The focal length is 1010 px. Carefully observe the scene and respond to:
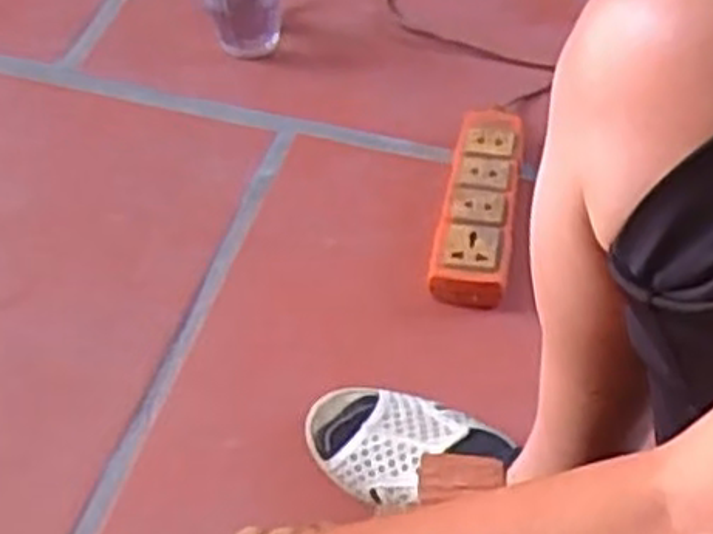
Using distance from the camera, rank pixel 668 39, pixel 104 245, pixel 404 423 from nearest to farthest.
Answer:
pixel 668 39
pixel 404 423
pixel 104 245

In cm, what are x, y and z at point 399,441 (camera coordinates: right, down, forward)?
(3.1, 12.0, 70.5)

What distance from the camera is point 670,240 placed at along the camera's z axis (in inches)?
14.17

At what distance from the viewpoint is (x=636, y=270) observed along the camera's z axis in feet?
1.236

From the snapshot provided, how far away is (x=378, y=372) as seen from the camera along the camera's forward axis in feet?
2.577

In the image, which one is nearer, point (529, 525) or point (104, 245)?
point (529, 525)

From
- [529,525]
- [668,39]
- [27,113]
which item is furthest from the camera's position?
[27,113]

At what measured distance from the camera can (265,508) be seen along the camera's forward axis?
0.743 meters

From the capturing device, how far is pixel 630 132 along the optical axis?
0.355 meters

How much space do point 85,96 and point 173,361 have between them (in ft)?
1.046

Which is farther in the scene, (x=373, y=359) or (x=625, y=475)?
(x=373, y=359)

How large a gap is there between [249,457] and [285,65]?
1.403 feet

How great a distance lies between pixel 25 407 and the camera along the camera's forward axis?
31.03 inches

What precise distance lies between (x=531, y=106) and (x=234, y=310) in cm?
34.9

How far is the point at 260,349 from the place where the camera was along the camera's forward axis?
789 millimetres

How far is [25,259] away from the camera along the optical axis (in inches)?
34.30

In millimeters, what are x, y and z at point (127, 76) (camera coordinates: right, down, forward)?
(-218, -185, 1002)

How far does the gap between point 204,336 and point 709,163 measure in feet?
1.700

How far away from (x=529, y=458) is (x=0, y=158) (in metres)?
0.609

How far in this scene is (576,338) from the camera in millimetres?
449

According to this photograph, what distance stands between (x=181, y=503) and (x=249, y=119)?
14.98 inches

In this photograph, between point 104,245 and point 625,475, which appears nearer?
point 625,475

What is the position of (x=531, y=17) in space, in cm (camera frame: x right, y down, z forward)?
(18.5, -26.3, 104.4)
